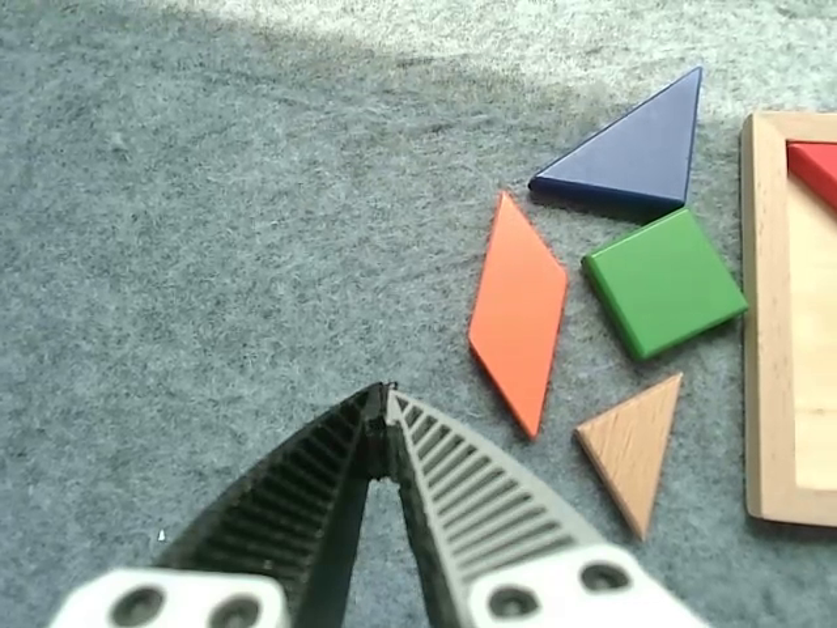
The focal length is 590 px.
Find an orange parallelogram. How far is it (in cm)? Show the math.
Location: (518, 310)
Endpoints: (475, 306), (558, 323)
Apparent size = √((558 - 475)² + (323 - 306)²) = 85 px
Physical size ≈ 2.5 cm
Depth = focal length · physical size / apparent size = 590 · 2.5 / 85 = 17.4 cm
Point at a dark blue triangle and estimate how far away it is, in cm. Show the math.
Location: (632, 166)
Endpoints: (612, 123), (670, 210)
Apparent size = √((670 - 612)² + (210 - 123)²) = 105 px
Physical size ≈ 3.3 cm
Depth = focal length · physical size / apparent size = 590 · 3.3 / 105 = 18.5 cm
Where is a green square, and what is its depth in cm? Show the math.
Location: (663, 284)
Endpoints: (609, 311), (719, 256)
Apparent size = √((719 - 609)² + (311 - 256)²) = 123 px
Physical size ≈ 3.6 cm
Depth = focal length · physical size / apparent size = 590 · 3.6 / 123 = 17.3 cm
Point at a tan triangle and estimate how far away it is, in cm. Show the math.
Location: (625, 438)
Endpoints: (576, 436), (663, 456)
Apparent size = √((663 - 576)² + (456 - 436)²) = 89 px
Physical size ≈ 2.4 cm
Depth = focal length · physical size / apparent size = 590 · 2.4 / 89 = 15.9 cm
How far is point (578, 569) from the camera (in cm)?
7.7
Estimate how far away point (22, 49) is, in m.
0.22
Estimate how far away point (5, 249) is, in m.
0.20
